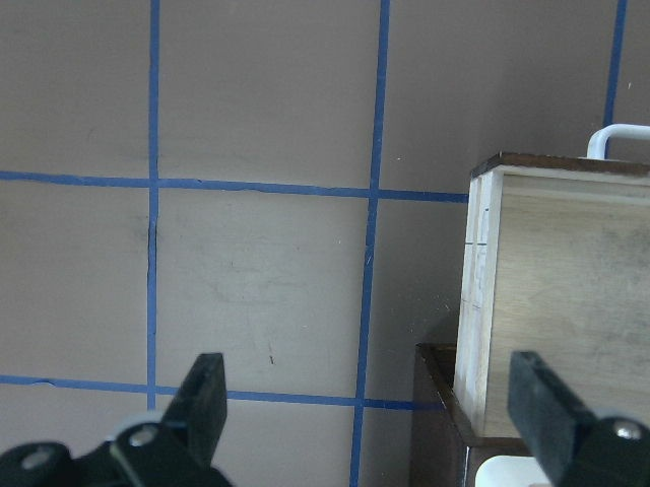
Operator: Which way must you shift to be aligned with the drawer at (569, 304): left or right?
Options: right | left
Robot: right
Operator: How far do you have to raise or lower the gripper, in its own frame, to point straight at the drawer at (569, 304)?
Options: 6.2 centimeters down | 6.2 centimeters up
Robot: 6.2 centimeters down
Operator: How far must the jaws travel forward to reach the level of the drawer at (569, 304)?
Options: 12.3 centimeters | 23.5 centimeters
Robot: 23.5 centimeters
